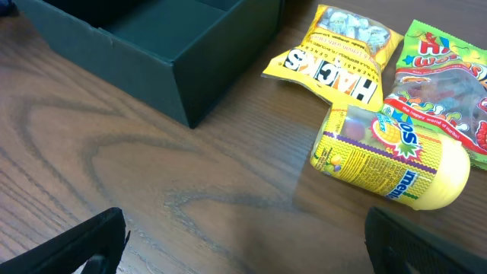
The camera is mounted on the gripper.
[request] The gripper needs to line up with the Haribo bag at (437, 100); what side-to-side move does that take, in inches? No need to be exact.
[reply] 7 inches right
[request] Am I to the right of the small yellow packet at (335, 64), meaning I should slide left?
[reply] no
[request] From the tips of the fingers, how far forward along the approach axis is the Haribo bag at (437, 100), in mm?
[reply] 144 millimeters
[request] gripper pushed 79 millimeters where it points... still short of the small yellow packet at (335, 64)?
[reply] yes
